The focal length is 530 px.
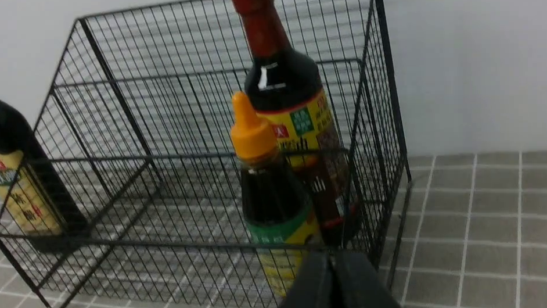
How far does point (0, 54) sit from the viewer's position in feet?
2.628

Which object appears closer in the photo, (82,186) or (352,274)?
(352,274)

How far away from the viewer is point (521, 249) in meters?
0.482

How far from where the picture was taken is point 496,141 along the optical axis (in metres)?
0.605

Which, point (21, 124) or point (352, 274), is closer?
point (352, 274)

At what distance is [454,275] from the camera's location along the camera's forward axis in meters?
0.480

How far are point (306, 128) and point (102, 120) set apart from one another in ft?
1.536

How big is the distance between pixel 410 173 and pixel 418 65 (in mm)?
130

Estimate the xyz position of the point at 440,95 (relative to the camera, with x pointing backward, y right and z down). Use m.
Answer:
(-0.595, 0.192, -0.068)

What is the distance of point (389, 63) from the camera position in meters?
0.536

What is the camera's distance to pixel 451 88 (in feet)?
1.919

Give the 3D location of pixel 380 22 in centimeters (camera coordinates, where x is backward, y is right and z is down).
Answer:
(-51.5, 10.6, -13.0)

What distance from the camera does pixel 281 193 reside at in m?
0.407

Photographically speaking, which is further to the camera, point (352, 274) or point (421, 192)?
point (421, 192)

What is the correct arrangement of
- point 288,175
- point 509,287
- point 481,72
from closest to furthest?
point 288,175, point 509,287, point 481,72

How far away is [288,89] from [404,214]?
230 mm

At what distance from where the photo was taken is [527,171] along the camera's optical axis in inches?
22.34

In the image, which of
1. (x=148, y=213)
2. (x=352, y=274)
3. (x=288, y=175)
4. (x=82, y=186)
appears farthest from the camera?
(x=82, y=186)

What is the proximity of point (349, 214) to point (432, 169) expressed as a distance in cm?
19.7

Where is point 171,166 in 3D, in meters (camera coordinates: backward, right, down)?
(-0.789, -0.149, 0.018)

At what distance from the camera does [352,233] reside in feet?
1.573

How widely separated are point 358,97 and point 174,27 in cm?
31.8

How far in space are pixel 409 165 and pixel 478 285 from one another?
20.6 centimetres
